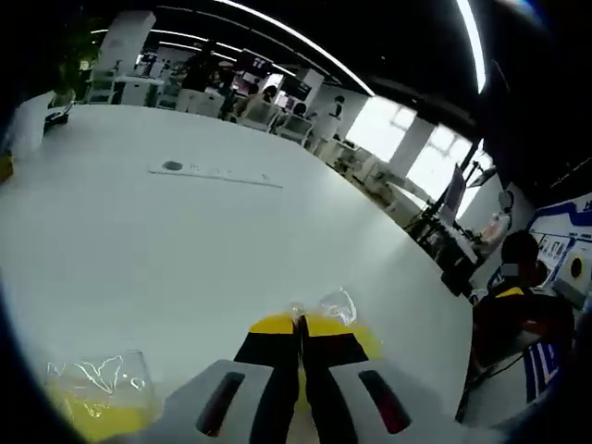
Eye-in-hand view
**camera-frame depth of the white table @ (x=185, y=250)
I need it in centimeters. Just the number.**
18.5

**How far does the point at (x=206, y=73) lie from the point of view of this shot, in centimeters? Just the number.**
175.3

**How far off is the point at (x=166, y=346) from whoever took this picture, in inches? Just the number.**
4.0

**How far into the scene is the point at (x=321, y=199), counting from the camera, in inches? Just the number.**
19.5

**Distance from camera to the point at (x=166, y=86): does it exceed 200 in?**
No

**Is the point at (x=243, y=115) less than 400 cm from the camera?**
Yes

